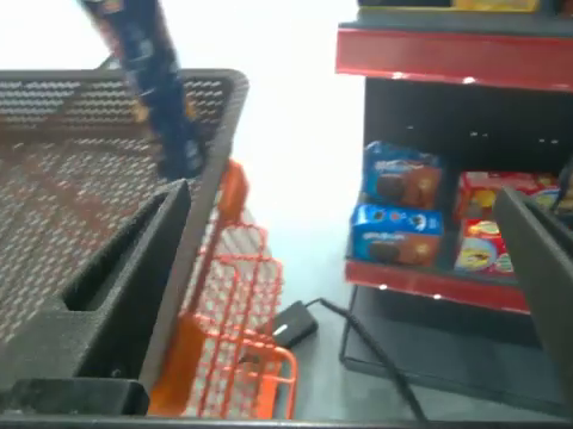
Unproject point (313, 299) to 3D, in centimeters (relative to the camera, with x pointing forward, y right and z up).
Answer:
(114.4, 8.3, -24.9)

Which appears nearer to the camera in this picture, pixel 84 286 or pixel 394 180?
pixel 84 286

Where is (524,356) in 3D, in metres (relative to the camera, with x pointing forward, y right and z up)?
(0.873, 0.556, -0.332)

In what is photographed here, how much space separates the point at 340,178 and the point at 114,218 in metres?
1.110

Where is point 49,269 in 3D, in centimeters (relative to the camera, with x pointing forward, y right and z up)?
(36.7, -21.2, -5.0)

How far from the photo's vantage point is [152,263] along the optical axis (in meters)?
0.104

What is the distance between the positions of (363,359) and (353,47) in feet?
2.557

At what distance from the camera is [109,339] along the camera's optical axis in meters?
0.081

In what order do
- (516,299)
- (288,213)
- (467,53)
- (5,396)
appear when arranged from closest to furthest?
(5,396) < (467,53) < (516,299) < (288,213)

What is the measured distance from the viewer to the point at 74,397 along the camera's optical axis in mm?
66

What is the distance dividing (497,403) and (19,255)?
3.165ft

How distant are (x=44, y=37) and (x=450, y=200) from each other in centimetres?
180.4

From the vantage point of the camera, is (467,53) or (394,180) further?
(394,180)

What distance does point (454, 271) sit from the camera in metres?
0.614

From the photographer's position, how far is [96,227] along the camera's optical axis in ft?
1.288

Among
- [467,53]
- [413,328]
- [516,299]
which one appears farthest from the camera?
[413,328]

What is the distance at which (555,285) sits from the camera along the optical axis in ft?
0.299

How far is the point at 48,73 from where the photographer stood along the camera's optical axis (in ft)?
1.478

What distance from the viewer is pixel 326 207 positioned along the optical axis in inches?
54.03

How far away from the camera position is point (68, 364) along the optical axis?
7.1cm

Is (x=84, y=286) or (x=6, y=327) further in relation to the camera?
(x=6, y=327)

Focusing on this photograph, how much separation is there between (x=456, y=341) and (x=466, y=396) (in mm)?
124

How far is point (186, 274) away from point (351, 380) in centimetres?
81.4
